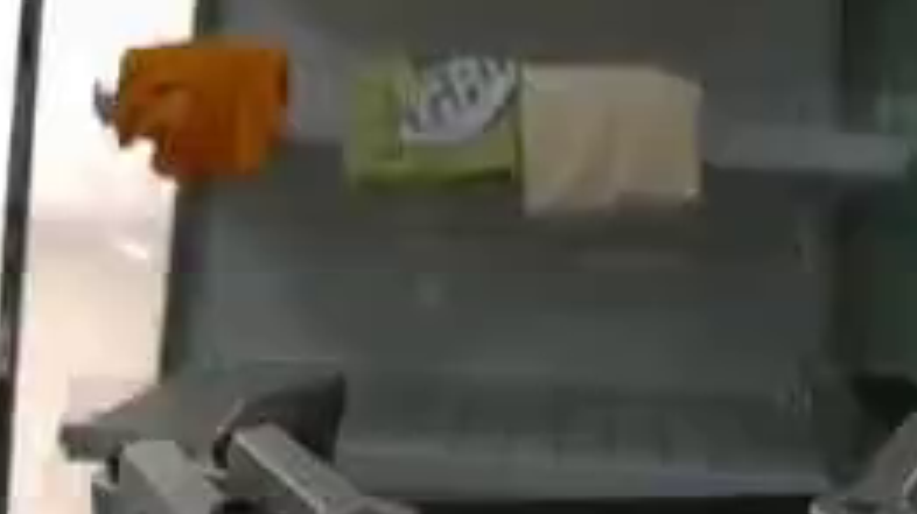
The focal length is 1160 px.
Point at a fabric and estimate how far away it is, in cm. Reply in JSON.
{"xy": [201, 99], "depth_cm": 123.9}
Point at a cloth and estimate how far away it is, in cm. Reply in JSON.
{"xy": [614, 117], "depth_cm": 123.4}
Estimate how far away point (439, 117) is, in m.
1.238
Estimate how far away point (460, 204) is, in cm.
160.1
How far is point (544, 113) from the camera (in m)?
1.235
